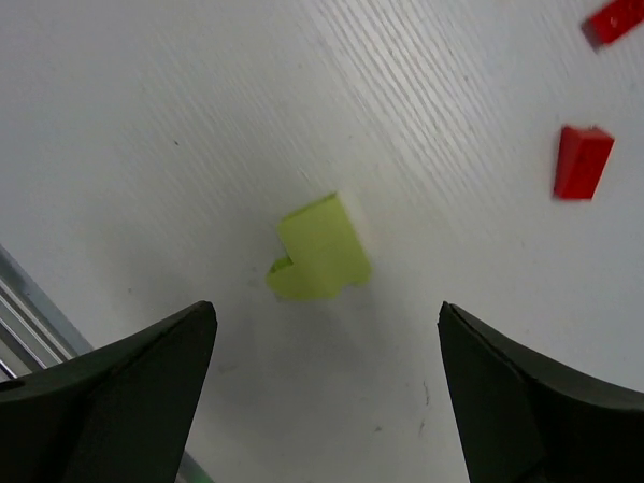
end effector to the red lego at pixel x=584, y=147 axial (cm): 9
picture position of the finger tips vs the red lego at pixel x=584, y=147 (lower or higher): lower
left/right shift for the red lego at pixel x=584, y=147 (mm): 118 right
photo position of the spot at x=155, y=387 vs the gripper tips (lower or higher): lower
